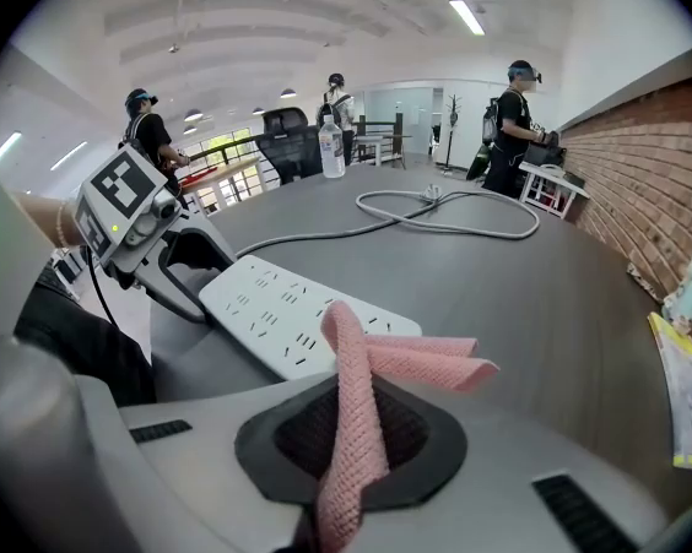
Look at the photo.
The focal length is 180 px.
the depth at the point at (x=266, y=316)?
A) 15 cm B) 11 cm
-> A
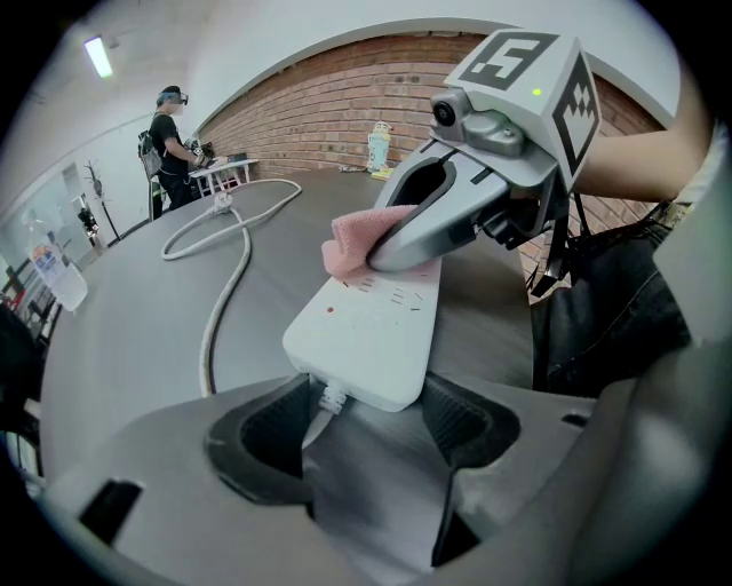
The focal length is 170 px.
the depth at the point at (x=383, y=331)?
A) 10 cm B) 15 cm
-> A
